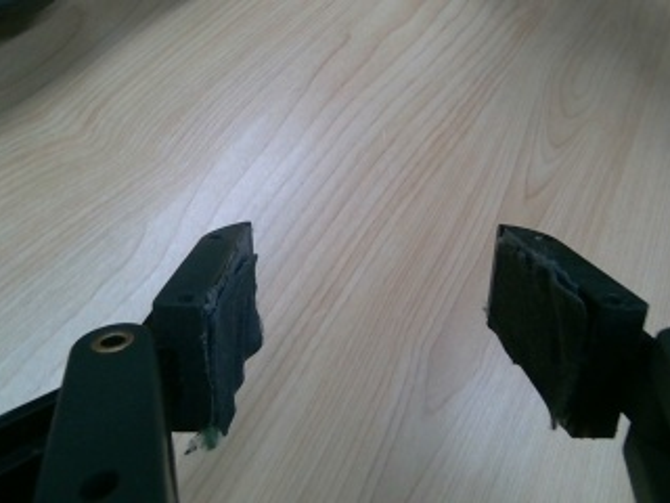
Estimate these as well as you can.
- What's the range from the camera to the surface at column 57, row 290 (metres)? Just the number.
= 0.153
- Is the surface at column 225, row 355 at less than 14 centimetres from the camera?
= Yes
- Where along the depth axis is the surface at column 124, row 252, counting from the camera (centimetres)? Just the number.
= 16.5
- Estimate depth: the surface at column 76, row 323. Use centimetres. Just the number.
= 15.1
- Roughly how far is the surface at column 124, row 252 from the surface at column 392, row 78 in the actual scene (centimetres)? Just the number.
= 16.3
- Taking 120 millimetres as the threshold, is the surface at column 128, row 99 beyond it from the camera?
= Yes
